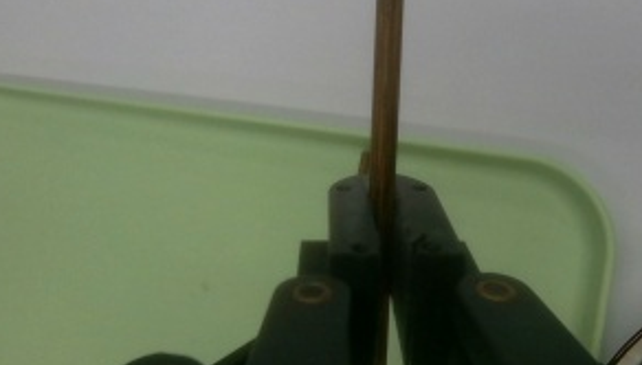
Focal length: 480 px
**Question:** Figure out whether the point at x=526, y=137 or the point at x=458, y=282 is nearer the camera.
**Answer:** Closer: the point at x=458, y=282

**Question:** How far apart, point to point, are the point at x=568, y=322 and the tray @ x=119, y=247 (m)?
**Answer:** That's roughly 0.217 m.

